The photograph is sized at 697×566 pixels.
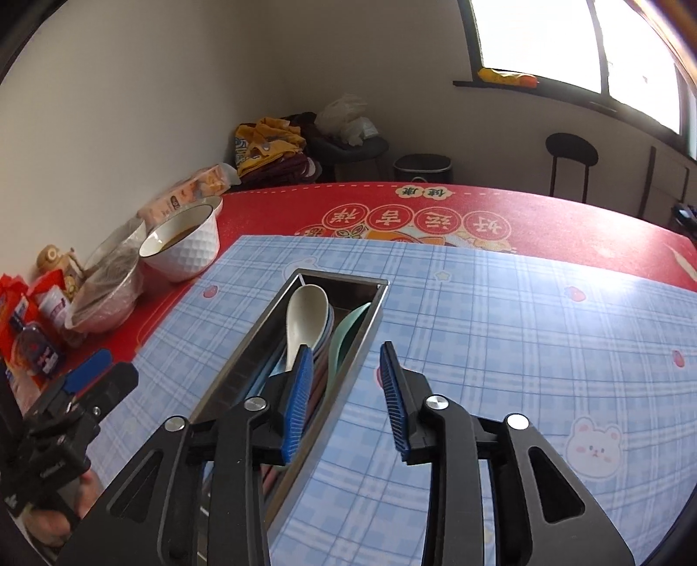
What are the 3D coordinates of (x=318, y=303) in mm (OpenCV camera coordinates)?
(-22, 12, 231)

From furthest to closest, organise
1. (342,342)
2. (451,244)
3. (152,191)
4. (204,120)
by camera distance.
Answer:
(204,120) > (152,191) > (451,244) > (342,342)

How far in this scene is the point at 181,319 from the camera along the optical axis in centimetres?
30.6

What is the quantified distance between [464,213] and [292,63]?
1147 millimetres

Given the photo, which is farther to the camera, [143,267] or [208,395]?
[143,267]

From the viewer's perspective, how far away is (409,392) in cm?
8.4

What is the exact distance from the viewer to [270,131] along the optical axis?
800mm

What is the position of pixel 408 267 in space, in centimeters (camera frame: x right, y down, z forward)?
(7.2, -2.4, 29.4)

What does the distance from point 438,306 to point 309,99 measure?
119.5 centimetres

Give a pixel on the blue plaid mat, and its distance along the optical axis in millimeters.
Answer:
[501,331], 207 millimeters

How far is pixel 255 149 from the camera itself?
741 mm

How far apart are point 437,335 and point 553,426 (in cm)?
13.1

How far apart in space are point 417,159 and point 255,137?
2.066ft

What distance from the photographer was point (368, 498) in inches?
5.32

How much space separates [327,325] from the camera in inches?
8.83

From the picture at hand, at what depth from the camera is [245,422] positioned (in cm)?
6.6

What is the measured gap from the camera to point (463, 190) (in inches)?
16.36

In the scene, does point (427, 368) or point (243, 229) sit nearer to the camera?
point (427, 368)
